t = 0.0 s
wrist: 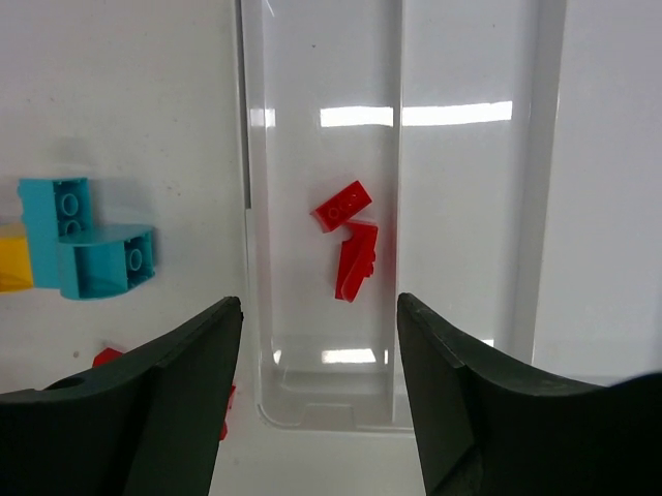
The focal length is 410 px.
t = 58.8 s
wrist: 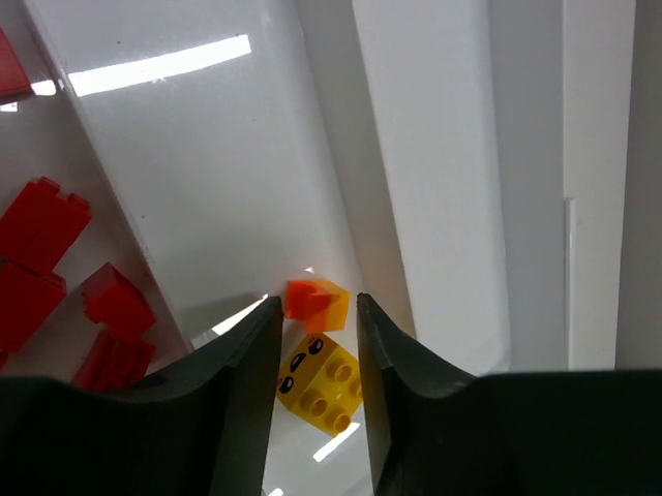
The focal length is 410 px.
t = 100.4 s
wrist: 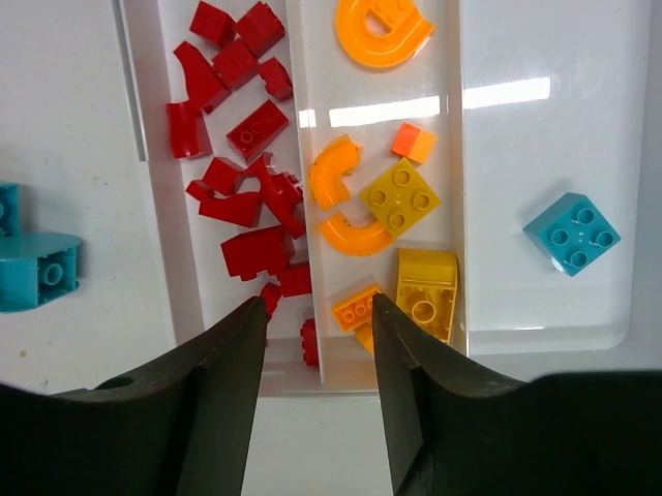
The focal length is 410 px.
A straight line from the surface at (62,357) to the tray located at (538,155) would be 34 cm long.
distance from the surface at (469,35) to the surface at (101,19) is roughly 21 cm
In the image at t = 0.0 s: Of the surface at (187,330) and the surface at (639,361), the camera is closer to the surface at (187,330).
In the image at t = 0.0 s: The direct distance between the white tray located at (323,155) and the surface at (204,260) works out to 11 cm.
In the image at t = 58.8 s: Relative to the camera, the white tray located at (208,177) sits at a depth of 14 cm.
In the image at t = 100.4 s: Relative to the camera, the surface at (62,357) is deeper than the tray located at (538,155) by 7 cm.
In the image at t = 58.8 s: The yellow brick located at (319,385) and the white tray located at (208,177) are 9 cm apart.
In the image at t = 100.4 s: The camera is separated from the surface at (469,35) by 21 cm.
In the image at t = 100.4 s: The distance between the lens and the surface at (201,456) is 8 cm.
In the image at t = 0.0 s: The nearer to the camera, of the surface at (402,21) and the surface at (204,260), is the surface at (402,21).
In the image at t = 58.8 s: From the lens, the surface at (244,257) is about 15 cm away.
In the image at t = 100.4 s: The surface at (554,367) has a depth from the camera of 24 cm.
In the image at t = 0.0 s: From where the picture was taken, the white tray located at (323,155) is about 25 cm away.
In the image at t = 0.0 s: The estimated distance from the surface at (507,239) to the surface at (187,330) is 21 cm.
